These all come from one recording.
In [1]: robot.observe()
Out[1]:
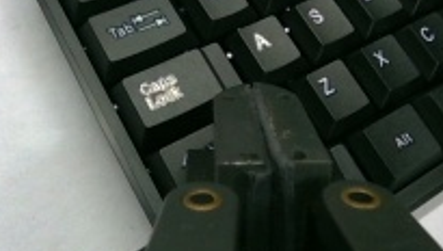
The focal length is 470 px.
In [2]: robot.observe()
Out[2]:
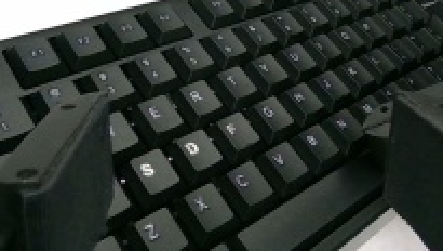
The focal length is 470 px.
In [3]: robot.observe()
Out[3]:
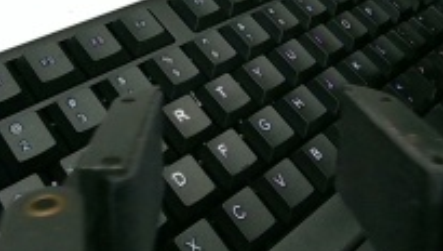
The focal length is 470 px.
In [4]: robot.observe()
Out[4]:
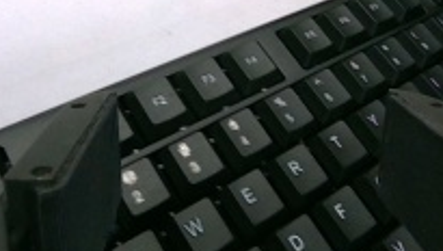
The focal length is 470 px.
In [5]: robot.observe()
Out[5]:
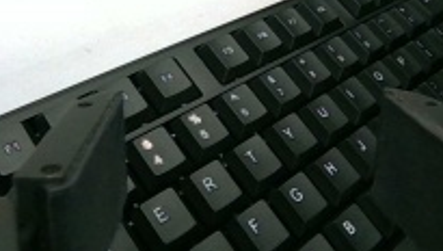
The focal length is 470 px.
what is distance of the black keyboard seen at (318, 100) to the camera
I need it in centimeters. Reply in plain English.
The range from the camera to the black keyboard seen at (318, 100) is 18.3 cm.
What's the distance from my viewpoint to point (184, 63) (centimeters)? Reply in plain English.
The picture puts point (184, 63) at a depth of 17.6 cm.
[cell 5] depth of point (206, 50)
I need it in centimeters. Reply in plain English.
The picture puts point (206, 50) at a depth of 18.0 cm.
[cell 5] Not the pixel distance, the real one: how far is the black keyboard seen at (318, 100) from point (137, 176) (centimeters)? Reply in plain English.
distance from the black keyboard seen at (318, 100) to point (137, 176) is roughly 7.7 cm
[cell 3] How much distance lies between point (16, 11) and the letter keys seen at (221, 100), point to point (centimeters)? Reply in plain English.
Point (16, 11) and the letter keys seen at (221, 100) sit about 9.8 cm from each other.
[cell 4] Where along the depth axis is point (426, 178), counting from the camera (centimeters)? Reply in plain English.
Relative to the camera, point (426, 178) sits at a depth of 8.9 cm.
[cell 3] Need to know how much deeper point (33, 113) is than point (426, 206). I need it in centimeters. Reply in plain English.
How much farther point (33, 113) is than point (426, 206) from the camera: 7.6 cm.
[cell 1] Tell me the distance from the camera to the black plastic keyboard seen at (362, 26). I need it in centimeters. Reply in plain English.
Seen from the camera, the black plastic keyboard seen at (362, 26) lies at a depth of 13.4 cm.
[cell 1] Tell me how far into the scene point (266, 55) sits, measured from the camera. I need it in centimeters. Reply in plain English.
The distance from the camera to point (266, 55) is 12.2 cm.
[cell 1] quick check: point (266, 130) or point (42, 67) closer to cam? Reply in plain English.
Depth-wise, of point (266, 130) and point (42, 67), the nearer is point (266, 130).
